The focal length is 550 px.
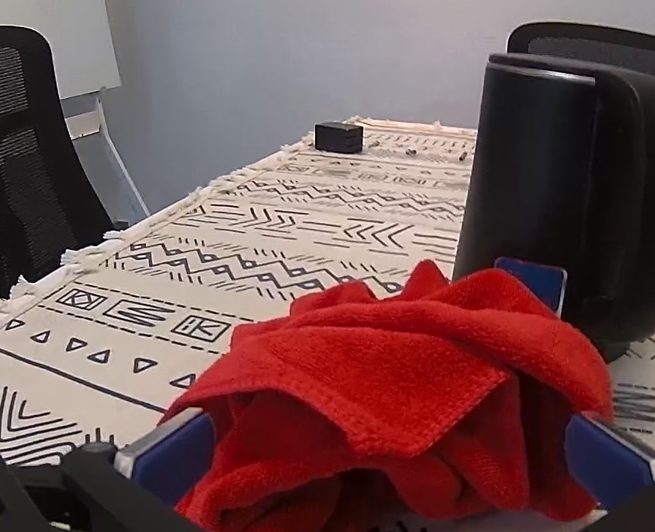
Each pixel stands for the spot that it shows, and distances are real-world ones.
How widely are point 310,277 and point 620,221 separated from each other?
0.244 metres

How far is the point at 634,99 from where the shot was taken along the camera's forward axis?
0.205 m

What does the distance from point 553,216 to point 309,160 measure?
1.737 ft

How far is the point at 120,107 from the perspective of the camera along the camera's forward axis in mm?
2247

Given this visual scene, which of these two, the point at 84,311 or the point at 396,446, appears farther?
the point at 84,311

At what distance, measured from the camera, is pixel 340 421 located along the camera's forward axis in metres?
0.137

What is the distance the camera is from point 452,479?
0.565ft

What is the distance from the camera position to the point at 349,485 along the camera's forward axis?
0.648 ft

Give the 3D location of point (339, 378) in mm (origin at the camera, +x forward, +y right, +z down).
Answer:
(172, 4, 35)

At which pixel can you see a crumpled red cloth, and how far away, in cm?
[407, 403], 17.1 cm

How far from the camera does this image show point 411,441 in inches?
6.13

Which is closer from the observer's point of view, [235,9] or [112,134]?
[235,9]

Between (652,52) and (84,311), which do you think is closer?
(84,311)

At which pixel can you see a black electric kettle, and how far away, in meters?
(575, 205), 0.251 meters

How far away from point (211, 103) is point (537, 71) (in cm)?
202.2

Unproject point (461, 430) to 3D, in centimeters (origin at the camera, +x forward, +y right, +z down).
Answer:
(17.5, 4.5, 5.5)

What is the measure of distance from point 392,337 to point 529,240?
0.423ft

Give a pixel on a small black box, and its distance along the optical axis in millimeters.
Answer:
(339, 137), 791 millimeters

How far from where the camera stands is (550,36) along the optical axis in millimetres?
1025

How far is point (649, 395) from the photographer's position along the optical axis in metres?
0.267
